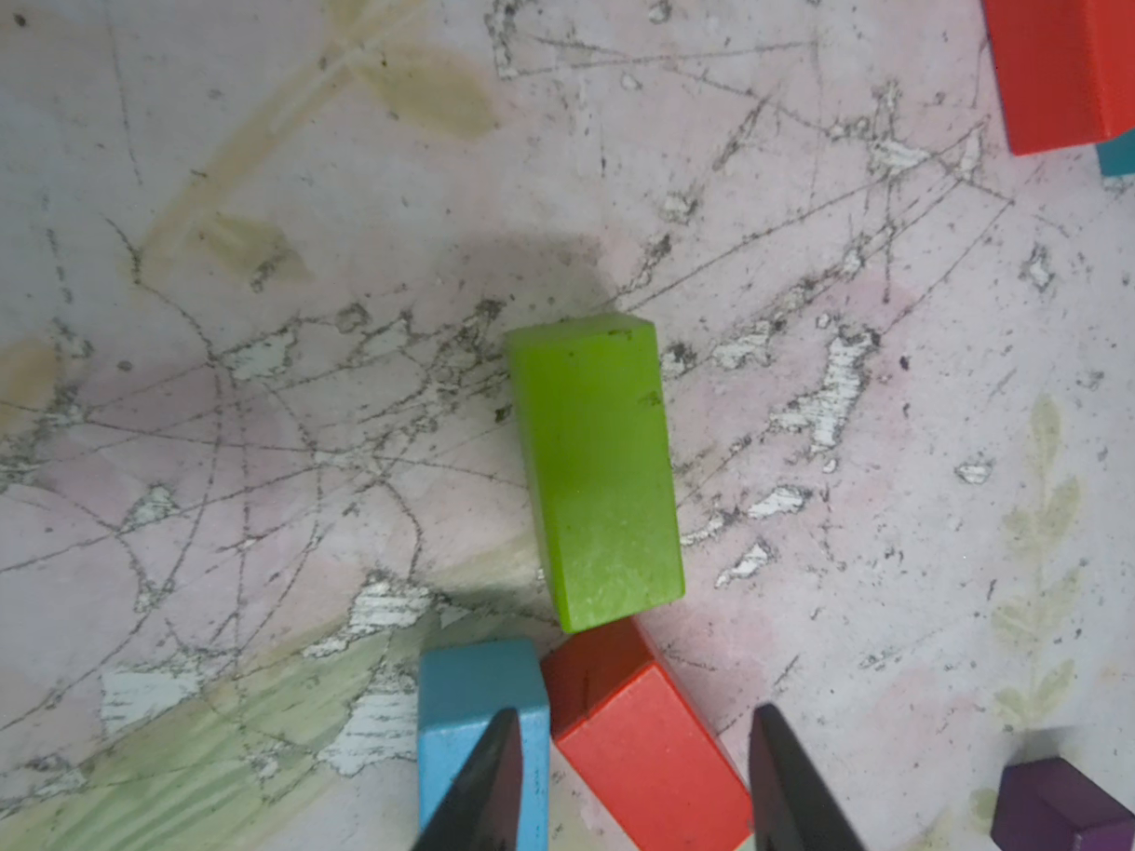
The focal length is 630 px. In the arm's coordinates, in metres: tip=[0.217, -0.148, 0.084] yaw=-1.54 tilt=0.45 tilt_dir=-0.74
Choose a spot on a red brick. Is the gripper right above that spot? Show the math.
Red brick: at (652, 772)
Spot straight below the gripper: (573, 608)
Gap right in the image ≈ 0.019 m
Gap up in the image ≈ -0.043 m
Image right, in the arm's axes = (cos(yaw), sin(yaw)) = (cos(-1.54), sin(-1.54)) = (0.031, -1.000)
Image up, in the arm's axes = (-sin(yaw), cos(yaw)) = (1.000, 0.031)
Move = gap right × image right + gap up × image up = 0.019 × (0.031, -1.000) + (-0.043) × (1.000, 0.031) = (-0.042, -0.020) m
New position = tip + move = (0.217, -0.148) + (-0.042, -0.020) = (0.175, -0.168) m
Distance to move = √((-0.042)² + (-0.020)²) = 0.047 m
Lined up (within 0.02 m)? 0.047 ≥ 0.02, so no
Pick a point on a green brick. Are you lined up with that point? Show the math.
Green brick: at (598, 475)
Spot straight below the gripper: (573, 608)
Gap right in the image ≈ 0.005 m
Gap up in the image ≈ 0.028 m
Image right, in the arm's axes = (cos(yaw), sin(yaw)) = (cos(-1.54), sin(-1.54)) = (0.031, -1.000)
Image up, in the arm's axes = (-sin(yaw), cos(yaw)) = (1.000, 0.031)
Move = gap right × image right + gap up × image up = 0.005 × (0.031, -1.000) + 0.028 × (1.000, 0.031) = (0.028, -0.004) m
New position = tip + move = (0.217, -0.148) + (0.028, -0.004) = (0.245, -0.152) m
Distance to move = √(0.028² + (-0.004)²) = 0.028 m
Lined up (within 0.02 m)? 0.028 ≥ 0.02, so no
